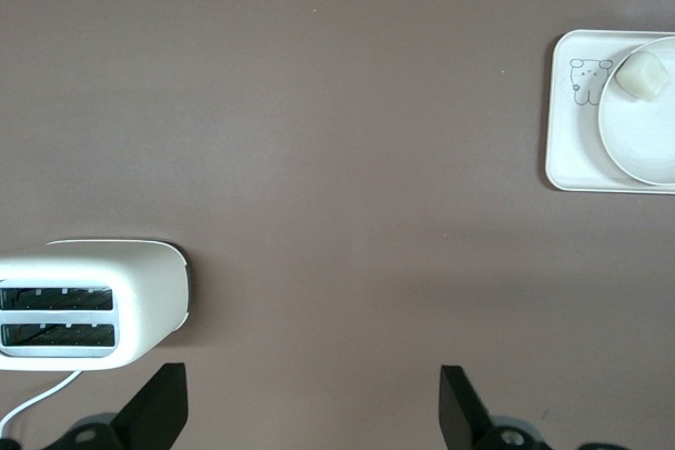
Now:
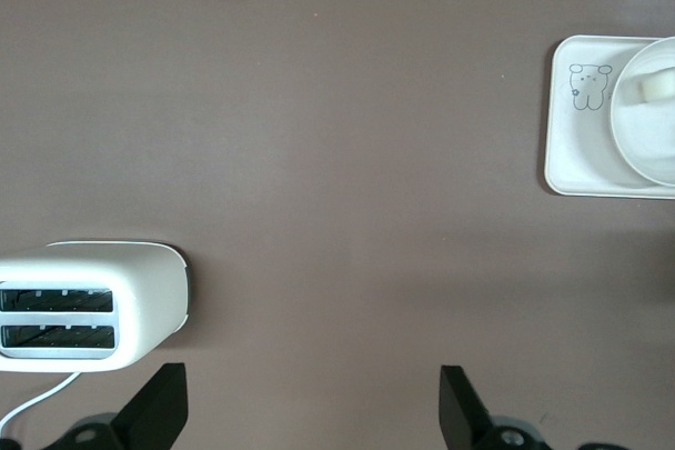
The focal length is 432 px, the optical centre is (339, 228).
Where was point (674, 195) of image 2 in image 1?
out of view
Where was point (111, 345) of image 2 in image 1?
[111, 343]
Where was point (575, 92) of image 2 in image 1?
[576, 87]
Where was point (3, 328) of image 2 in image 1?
[4, 327]
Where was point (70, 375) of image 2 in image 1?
[71, 373]
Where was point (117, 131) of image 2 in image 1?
[116, 129]
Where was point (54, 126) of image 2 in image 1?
[53, 124]
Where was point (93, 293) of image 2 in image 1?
[93, 292]
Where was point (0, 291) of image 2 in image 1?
[0, 290]
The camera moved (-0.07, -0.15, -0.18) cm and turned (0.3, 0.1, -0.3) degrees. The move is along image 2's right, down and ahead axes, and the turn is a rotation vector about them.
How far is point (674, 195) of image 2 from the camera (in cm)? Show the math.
Match in image 1: out of view, so can't triangulate
Depth by eye ≈ 62.0 cm
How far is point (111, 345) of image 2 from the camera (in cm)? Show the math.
Match in image 1: (111, 343)
Lens distortion: small
Without the rotation = (111, 343) rotated by (-0.3, -0.1, 0.3) degrees = (109, 344)
Parallax in x = 109 − 111 = -2 px, too small to triangulate
Depth by eye ≈ 49.4 cm
